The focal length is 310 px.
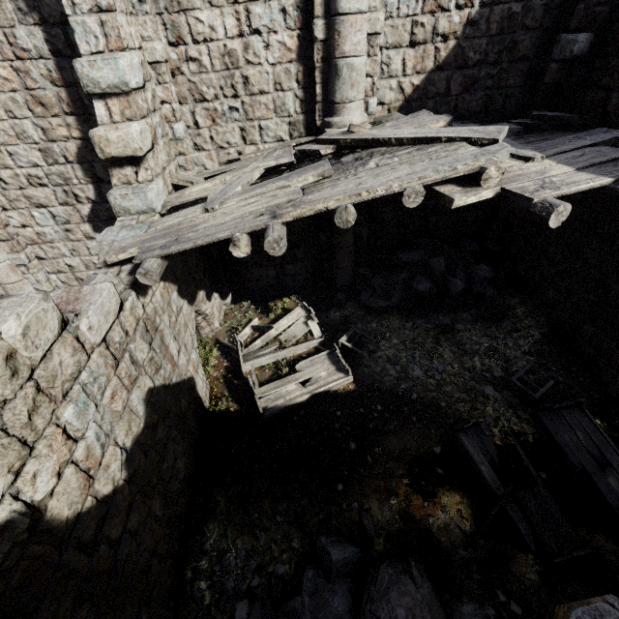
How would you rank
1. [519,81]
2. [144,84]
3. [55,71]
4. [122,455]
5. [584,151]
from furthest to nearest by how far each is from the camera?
[519,81], [55,71], [144,84], [584,151], [122,455]

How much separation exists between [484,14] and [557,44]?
1522 millimetres

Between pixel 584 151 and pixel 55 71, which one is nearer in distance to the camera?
pixel 584 151

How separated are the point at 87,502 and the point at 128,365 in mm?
1690

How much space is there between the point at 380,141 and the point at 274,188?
2096 millimetres

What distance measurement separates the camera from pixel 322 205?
404cm

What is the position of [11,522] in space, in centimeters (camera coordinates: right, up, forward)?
(-240, -171, 248)

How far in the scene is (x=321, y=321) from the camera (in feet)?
29.2

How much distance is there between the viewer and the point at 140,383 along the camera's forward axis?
468 cm

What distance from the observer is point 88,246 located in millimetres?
8547

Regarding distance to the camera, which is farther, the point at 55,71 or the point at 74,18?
the point at 55,71

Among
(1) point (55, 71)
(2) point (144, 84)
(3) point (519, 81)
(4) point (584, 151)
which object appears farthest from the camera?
(3) point (519, 81)

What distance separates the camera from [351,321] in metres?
8.70

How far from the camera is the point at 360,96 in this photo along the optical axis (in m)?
6.44

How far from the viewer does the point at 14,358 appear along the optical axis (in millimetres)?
2686

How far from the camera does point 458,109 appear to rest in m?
7.21

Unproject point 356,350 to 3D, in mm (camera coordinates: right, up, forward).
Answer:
(1117, -978, 7367)

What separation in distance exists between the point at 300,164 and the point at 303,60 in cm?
256

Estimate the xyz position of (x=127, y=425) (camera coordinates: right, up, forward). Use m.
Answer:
(-2.48, -1.57, 4.21)

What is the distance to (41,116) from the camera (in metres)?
6.65

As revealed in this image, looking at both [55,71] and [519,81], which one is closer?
[55,71]

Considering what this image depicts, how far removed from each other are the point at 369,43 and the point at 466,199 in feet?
14.9

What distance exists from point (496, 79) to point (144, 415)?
31.9 ft
